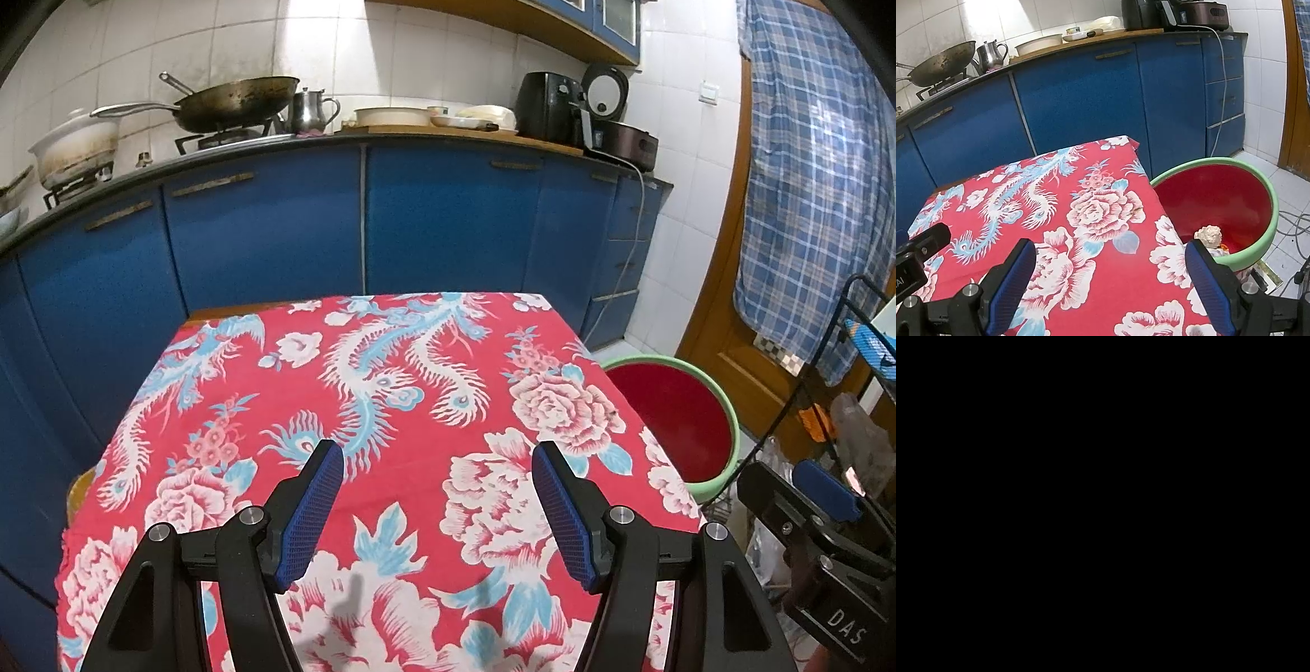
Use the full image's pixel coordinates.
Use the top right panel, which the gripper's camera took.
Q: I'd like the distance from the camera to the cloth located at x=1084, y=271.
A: approx. 25.5 centimetres
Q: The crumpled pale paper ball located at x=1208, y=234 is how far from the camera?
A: approx. 47.6 centimetres
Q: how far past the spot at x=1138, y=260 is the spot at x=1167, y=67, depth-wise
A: approx. 64.5 centimetres
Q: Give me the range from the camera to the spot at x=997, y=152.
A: approx. 73.1 centimetres
